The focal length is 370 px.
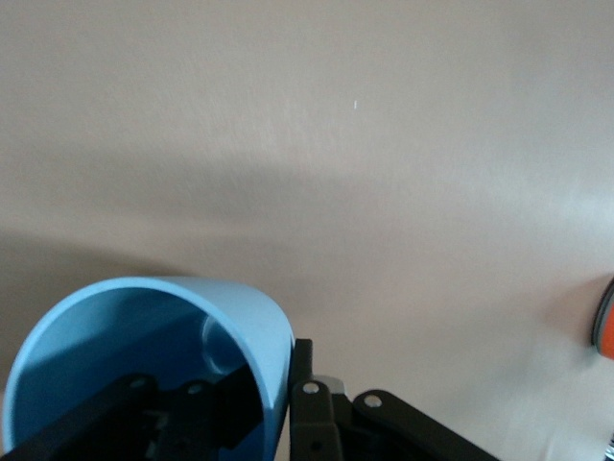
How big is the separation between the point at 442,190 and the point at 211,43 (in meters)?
0.233

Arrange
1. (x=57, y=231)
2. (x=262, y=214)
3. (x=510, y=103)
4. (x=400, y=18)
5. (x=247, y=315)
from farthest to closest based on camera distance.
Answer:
(x=510, y=103), (x=400, y=18), (x=262, y=214), (x=57, y=231), (x=247, y=315)

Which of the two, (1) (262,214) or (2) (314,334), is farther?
(2) (314,334)

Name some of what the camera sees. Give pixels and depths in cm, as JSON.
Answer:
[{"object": "cup", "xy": [145, 331], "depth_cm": 16.1}]

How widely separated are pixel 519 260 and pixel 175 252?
427mm

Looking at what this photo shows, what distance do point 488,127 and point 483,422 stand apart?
1.357ft

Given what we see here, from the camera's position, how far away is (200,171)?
207 mm

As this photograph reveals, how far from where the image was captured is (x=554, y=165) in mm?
459

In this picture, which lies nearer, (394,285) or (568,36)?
(394,285)

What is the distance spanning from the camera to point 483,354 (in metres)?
0.472

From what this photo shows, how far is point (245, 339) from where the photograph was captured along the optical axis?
106 mm

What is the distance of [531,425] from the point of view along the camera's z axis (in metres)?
0.658

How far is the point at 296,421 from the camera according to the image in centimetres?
9.9

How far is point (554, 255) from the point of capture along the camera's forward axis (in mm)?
527

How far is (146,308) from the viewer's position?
158 mm

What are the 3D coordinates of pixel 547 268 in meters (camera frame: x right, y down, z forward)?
(0.337, 0.048, 0.524)

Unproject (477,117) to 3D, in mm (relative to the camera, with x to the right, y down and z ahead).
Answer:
(154, -108, 341)
